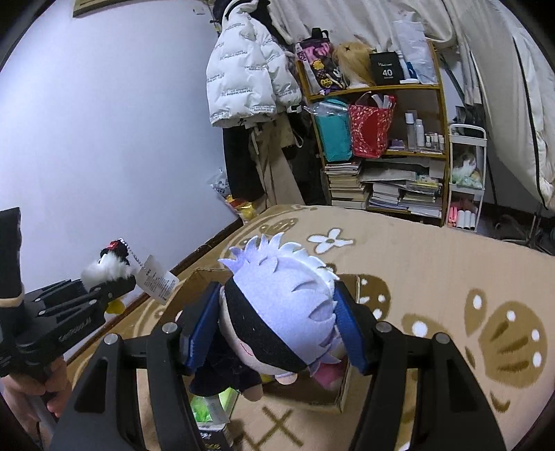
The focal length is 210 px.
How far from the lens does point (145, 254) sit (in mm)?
1067

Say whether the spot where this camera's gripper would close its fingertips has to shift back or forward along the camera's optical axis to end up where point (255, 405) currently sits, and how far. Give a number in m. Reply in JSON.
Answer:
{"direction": "forward", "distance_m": 0.084}

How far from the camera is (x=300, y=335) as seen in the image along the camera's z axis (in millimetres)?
88

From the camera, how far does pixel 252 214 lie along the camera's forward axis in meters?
1.30

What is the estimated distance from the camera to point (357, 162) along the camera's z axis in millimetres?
1021

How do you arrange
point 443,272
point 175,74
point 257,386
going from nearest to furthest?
point 257,386, point 443,272, point 175,74

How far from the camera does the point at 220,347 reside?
95 millimetres

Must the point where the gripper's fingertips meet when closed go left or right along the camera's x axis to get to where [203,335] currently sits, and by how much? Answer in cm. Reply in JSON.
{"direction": "left", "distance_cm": 3.1}

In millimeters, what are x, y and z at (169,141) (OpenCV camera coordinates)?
(-613, -504, 1036)

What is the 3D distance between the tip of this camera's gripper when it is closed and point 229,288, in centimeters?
3.7

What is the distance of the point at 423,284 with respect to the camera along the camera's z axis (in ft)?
0.95

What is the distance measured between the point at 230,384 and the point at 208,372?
0.01 m

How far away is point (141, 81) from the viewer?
2.644ft

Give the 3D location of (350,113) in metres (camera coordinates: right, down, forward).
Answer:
(0.334, -0.528, 0.832)

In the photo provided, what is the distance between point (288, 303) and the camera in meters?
0.09

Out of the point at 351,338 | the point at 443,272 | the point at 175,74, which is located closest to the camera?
the point at 351,338

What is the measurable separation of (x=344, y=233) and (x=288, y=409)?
373mm

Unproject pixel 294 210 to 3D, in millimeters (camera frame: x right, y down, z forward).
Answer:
(54, -59, 651)

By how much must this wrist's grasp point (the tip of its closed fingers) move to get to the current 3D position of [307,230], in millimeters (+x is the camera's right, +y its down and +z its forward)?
(72, -36, 393)

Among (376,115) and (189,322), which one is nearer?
(189,322)

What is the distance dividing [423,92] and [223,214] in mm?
1428

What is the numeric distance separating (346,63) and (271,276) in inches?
43.83

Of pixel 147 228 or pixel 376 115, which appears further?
pixel 147 228

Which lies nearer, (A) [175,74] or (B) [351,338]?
(B) [351,338]

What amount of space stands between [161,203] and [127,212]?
215 millimetres

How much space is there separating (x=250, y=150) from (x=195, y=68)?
71.2cm

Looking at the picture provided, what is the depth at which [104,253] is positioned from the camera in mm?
158
